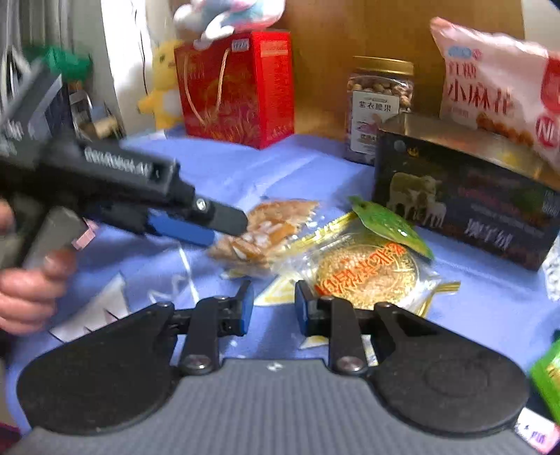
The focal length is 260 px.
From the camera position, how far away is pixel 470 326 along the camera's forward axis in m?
0.13

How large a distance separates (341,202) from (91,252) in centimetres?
26.6

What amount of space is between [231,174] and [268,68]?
184 mm

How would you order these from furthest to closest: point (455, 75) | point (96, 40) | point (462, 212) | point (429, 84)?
point (96, 40) → point (429, 84) → point (455, 75) → point (462, 212)

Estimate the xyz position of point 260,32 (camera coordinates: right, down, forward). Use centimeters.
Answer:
(-1.6, -28.2, 30.7)

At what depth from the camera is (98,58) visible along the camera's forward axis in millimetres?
546

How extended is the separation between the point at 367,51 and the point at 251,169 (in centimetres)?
27.4

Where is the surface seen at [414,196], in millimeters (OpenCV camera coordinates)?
(130, -26, 212)

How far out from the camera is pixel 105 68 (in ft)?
1.82

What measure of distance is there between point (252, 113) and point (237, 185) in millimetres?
153

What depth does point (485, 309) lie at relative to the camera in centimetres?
13.4

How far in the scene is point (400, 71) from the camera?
26.4cm

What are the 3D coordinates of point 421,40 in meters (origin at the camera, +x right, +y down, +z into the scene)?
(0.222, -0.273, 0.267)

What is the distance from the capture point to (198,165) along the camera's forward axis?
14.14 inches

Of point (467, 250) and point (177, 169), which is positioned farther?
point (467, 250)

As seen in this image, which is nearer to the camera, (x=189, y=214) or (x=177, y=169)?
(x=177, y=169)

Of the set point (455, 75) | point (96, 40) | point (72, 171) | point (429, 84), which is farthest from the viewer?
point (96, 40)

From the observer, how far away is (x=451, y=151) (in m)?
0.17

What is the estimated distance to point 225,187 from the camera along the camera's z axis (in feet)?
0.99

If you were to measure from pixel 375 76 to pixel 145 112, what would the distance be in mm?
496

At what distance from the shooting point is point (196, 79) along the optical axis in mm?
404

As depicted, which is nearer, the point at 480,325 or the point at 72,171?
the point at 72,171

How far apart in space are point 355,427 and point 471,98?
1.181 ft
